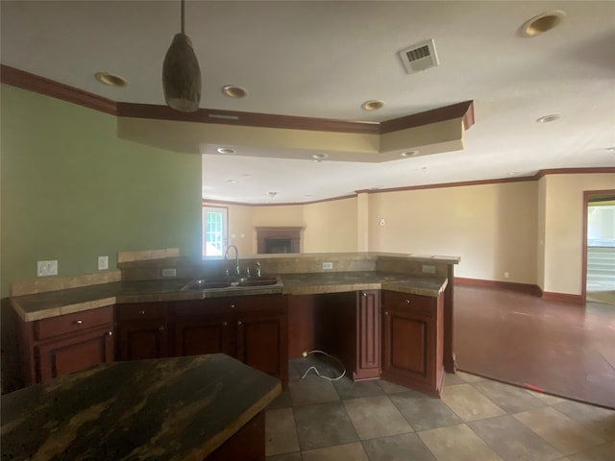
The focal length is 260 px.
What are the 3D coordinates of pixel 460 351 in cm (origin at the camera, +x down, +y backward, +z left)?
(134, -288, -169)

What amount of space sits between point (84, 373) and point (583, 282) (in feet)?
22.1

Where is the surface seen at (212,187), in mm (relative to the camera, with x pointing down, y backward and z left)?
(-1045, -6359, 2313)

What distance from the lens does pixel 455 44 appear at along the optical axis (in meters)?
1.52

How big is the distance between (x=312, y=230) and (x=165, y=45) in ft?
26.4

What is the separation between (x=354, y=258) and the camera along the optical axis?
2.86m

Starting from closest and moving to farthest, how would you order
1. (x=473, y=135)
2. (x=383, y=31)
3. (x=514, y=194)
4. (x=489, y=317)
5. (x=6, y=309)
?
(x=383, y=31) < (x=6, y=309) < (x=473, y=135) < (x=489, y=317) < (x=514, y=194)

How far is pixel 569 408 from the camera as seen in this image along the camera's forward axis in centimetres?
199

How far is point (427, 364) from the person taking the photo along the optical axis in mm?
2150

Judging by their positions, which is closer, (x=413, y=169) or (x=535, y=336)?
(x=535, y=336)

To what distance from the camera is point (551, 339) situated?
10.5 ft

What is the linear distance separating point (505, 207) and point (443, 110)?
14.8ft

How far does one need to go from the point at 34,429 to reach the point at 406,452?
6.05ft

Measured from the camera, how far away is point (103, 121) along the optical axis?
2215 millimetres

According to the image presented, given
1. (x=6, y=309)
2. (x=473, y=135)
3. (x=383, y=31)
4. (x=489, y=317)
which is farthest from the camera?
(x=489, y=317)

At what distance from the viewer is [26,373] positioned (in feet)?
5.14

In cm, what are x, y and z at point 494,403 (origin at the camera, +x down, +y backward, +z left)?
(136, -205, -147)

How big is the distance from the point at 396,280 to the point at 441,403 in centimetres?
99

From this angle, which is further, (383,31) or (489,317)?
(489,317)

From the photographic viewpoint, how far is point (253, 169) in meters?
4.42

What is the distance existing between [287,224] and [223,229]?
2320 millimetres

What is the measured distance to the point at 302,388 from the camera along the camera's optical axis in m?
2.27

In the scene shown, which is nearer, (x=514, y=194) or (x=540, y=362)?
(x=540, y=362)
